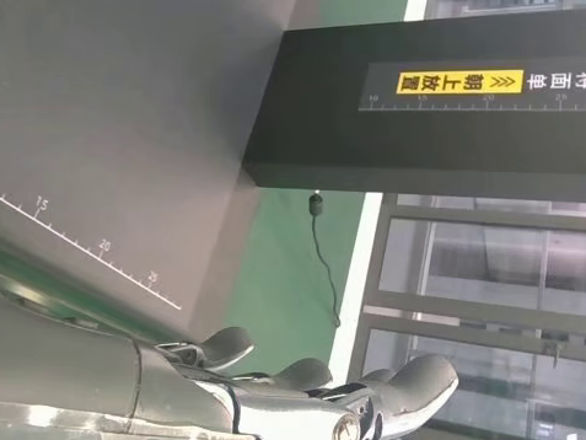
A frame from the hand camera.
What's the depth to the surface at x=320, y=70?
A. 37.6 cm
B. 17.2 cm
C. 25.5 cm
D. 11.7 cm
A. 37.6 cm

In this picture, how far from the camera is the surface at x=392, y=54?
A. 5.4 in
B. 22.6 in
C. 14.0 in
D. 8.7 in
C. 14.0 in

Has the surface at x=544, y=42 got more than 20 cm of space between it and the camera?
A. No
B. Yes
B. Yes

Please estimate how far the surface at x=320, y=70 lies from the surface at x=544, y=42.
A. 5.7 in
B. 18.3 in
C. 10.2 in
A. 5.7 in

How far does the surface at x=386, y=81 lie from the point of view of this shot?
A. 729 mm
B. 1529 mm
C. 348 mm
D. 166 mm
C. 348 mm

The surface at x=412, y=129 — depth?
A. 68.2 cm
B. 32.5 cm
B. 32.5 cm

